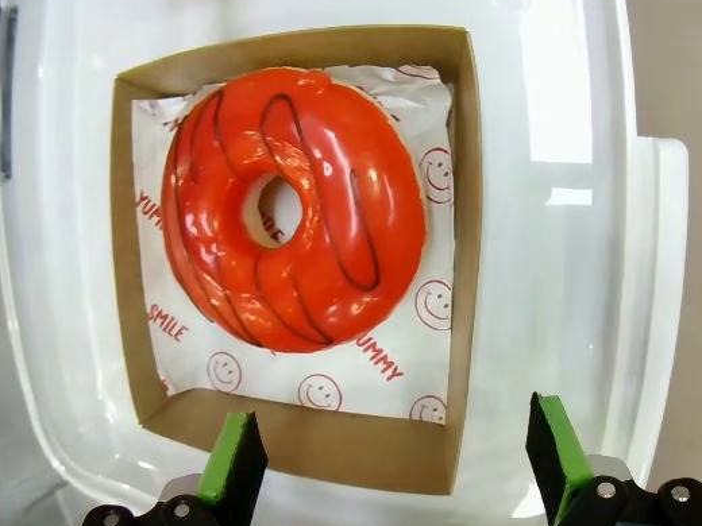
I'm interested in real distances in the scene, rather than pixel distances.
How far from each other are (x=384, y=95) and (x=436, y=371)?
0.324ft

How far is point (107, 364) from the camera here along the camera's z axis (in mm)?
235

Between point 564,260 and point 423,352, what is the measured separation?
60 mm

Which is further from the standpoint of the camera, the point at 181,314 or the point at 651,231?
the point at 181,314

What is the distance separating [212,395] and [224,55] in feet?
0.45

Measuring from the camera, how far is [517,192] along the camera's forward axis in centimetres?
15.4

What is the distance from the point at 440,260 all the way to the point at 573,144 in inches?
2.33

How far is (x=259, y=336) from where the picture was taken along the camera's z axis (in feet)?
0.52

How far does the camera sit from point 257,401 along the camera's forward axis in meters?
0.20

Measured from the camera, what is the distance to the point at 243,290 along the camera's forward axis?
0.498ft

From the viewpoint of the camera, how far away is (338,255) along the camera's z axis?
0.458 feet

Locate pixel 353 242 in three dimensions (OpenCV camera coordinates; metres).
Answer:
(0.001, -0.006, 0.138)

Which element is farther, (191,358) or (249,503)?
(191,358)

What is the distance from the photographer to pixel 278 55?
14.9 centimetres

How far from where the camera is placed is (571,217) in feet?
0.49

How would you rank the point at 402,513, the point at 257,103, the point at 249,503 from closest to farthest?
the point at 249,503
the point at 257,103
the point at 402,513

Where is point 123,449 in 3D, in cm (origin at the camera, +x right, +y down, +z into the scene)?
(-12.9, 10.5, 24.2)
